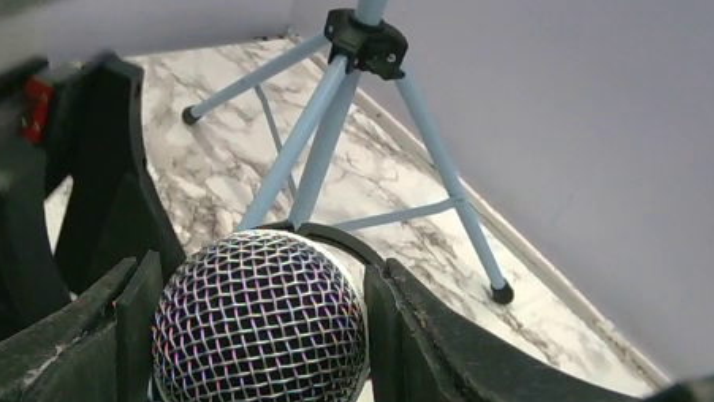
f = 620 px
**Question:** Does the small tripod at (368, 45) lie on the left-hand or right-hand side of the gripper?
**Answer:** Right.

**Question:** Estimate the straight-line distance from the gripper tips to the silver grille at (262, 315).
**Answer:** 22 mm.

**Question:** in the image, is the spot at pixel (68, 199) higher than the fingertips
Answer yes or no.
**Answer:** Yes.

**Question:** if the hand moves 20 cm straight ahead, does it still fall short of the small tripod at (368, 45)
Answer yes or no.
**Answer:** Yes.

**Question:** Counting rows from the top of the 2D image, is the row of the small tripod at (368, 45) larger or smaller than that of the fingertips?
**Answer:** Smaller.

